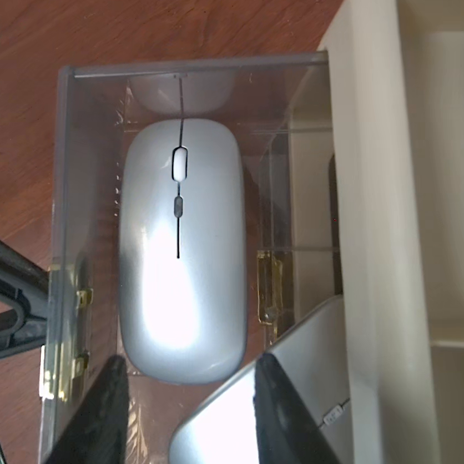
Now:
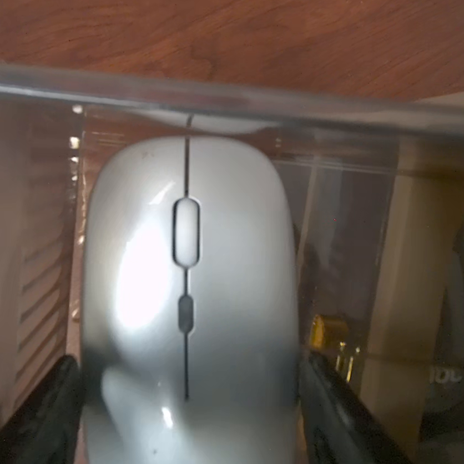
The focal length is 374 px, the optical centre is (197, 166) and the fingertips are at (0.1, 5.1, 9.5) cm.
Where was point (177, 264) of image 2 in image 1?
[174, 180]
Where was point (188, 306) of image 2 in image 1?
[180, 202]
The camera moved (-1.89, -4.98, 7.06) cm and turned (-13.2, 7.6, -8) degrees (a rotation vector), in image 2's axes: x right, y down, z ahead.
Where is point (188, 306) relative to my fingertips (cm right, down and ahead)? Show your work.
In image 1: (180, 202)
Lens distortion: small
Corrected for the turn = (180, 202) rotated by (13.2, -7.6, 8) degrees = (131, 109)
Disparity in y = 109 − 306 = -197 px
Pixels from centre = 109 − 166 = -57 px
Depth = (focal length × move down − pixels from centre × move ahead) / disparity = (374 × (-4.98) − (-57) × 7.06) / (-197) = (-1862.52 − (-402.42)) / (-197) = -1460.1 / (-197) = 7.4 cm
Right of the camera ≈ -0.2 cm
Down from the camera ≈ 2.6 cm
From the fingertips = (right, down, depth) − fingertips = (-0.2, 2.6, 7.4) − (0.1, 5.1, 9.5) = (-0.3, -2.5, -2.1) cm
Between the fingers? no
